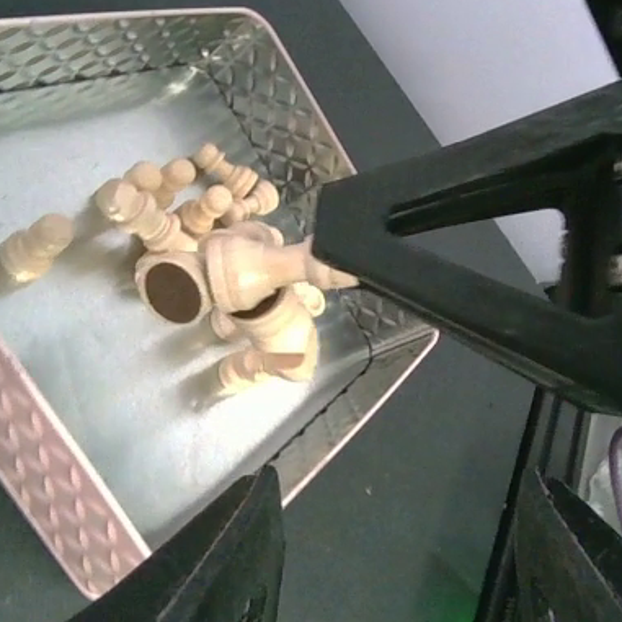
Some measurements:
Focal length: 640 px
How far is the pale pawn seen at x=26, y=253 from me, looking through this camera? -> 20.3 cm
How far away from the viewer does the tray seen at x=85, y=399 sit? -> 21.3 cm
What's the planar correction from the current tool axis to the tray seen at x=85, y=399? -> left 10.7 cm, down 5.4 cm
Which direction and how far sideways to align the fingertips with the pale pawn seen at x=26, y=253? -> left 12.1 cm
